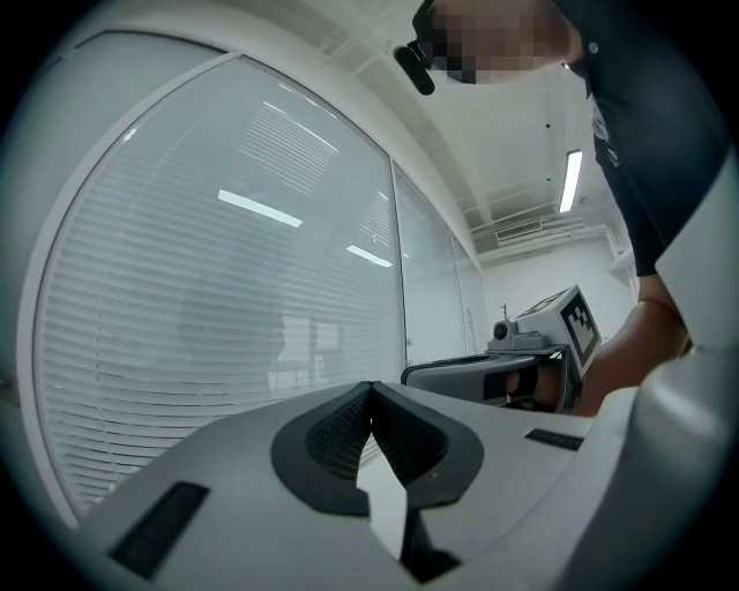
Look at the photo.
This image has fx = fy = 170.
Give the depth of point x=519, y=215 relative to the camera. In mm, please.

2290 mm, roughly.

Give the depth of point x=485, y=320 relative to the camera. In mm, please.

2408 mm, roughly.

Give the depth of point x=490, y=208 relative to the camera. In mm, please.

2347 mm, roughly.

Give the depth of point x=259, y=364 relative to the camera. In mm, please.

335 mm, roughly.

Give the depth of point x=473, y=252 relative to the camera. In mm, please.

2614 mm, roughly.

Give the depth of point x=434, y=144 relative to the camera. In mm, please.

1635 mm, roughly.

